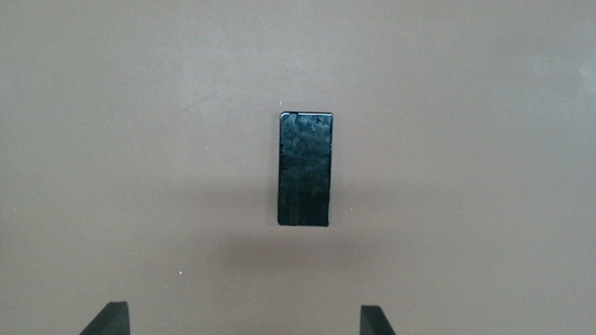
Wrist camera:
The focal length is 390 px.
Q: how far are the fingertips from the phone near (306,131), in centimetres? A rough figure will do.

Roughly 39 centimetres.

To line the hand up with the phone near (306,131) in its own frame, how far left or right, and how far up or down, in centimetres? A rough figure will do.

Right 6 centimetres / up 7 centimetres.

